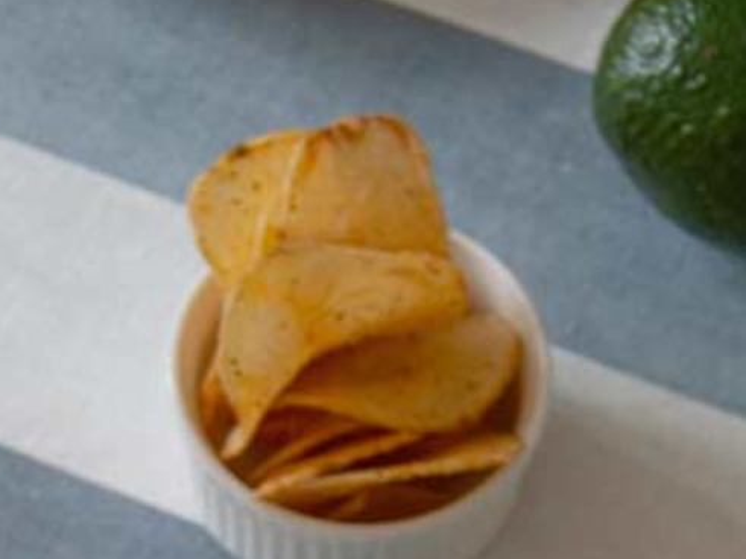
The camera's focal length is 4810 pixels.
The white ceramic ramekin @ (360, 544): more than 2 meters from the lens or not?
No

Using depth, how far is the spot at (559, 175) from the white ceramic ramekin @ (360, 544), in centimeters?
Roughly 14.1 centimeters in a straight line.

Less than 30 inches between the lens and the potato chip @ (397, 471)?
No

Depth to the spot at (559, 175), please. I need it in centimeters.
122.6 centimeters.

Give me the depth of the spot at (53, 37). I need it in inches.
Maybe 49.0 inches.

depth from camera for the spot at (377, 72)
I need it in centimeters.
Maybe 123.9 centimeters.

